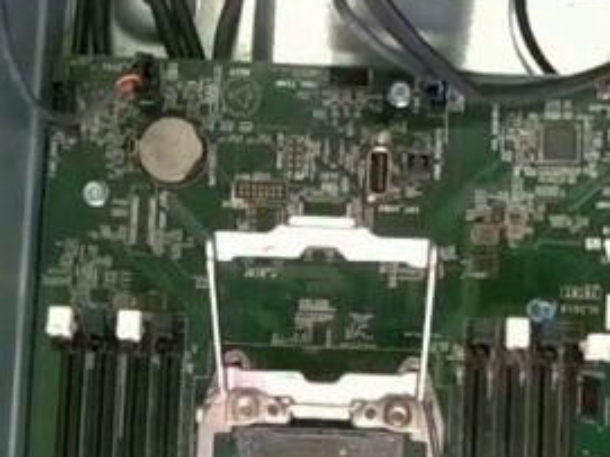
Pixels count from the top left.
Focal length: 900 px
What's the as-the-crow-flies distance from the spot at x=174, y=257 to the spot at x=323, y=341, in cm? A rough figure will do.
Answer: Roughly 5cm
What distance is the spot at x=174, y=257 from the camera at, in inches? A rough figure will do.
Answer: Roughly 11in
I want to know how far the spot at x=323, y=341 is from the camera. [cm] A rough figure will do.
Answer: Roughly 28cm
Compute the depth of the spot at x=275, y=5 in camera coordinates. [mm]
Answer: Roughly 303mm
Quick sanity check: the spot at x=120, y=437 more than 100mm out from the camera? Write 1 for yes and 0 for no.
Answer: 1
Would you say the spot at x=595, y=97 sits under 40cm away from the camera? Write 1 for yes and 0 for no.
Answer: 1
